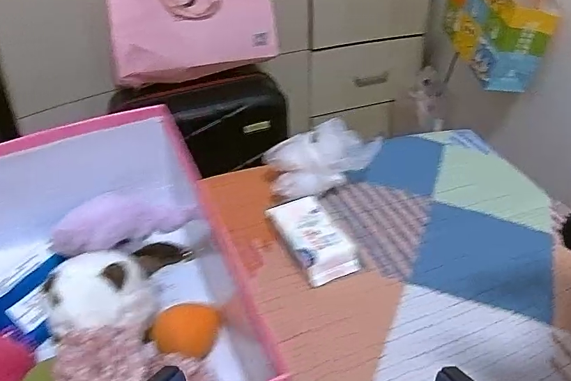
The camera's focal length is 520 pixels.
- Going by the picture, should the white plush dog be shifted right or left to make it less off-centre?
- Right
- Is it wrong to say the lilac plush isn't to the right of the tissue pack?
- No
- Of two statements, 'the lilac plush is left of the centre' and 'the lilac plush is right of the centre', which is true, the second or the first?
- The first
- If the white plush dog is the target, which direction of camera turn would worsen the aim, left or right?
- Right
